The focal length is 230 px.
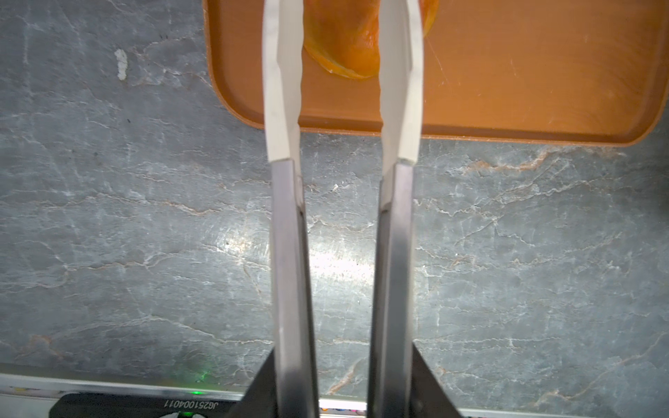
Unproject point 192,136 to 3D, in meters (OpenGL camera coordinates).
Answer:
(-0.105, 0.046, -0.169)

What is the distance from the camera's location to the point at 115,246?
6.93 inches

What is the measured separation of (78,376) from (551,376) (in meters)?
0.49

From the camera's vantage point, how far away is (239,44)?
15.7cm

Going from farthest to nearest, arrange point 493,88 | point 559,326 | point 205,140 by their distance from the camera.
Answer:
1. point 559,326
2. point 493,88
3. point 205,140

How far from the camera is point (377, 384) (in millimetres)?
63

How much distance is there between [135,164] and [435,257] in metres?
0.25

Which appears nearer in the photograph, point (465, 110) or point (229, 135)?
point (229, 135)

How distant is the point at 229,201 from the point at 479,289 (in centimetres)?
25.1

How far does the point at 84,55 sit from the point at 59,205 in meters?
0.10

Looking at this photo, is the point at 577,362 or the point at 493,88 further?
the point at 577,362

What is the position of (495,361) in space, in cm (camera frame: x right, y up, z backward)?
(17.8, -16.6, -26.8)

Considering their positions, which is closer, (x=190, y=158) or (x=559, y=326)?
(x=190, y=158)

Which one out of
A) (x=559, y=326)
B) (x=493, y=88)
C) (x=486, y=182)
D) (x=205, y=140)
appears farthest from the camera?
(x=559, y=326)

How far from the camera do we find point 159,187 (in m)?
0.17

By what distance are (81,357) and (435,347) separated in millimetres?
317

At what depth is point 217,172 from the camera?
17.7 centimetres

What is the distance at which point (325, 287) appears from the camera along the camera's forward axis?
0.696 feet

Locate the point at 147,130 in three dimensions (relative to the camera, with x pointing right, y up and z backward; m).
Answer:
(-0.133, 0.049, -0.163)

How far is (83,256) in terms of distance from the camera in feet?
0.57

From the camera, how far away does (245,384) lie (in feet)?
0.72

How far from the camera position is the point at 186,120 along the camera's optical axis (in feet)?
0.54

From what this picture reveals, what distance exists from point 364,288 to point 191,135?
0.599 ft
